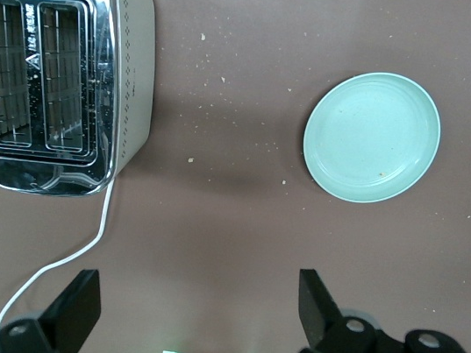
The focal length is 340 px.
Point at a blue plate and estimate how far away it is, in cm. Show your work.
Position in the image: (372, 139)
Opposite edges: (304, 137), (438, 137)
Size in pixels = 438 - 304 = 134 px
Physical size ~ 19.5 cm
Depth = focal length * physical size / size in pixels = 340 * 19.5 / 134 = 49.5 cm
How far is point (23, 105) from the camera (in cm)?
35.6
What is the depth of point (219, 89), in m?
0.50
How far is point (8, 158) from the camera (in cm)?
34.2
